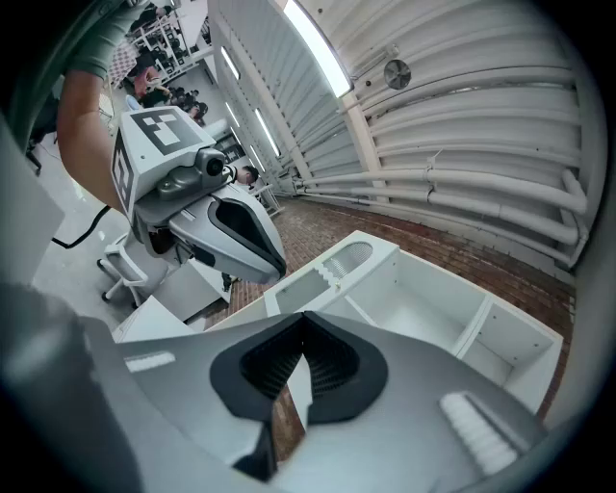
Give the depth of the surface at (214, 195) relative to the camera.
(1) 0.13 m (2) 0.27 m
Answer:
(1)
Give the depth of the surface at (381, 246) relative to the camera.
(1) 0.30 m (2) 0.64 m
Answer:
(2)
Give the depth of the surface at (395, 261) relative to the camera.
(1) 0.61 m (2) 1.04 m (3) 1.80 m (4) 0.35 m
Answer:
(1)
Give the depth of the surface at (245, 292) relative to the camera.
(1) 2.43 m (2) 4.28 m (3) 7.52 m (4) 1.38 m
Answer:
(4)
Give the depth of the surface at (296, 174) relative to the camera.
(1) 2.12 m (2) 3.45 m
Answer:
(2)
Give the depth of the surface at (198, 280) relative to the camera.
(1) 1.16 m (2) 0.65 m
Answer:
(1)
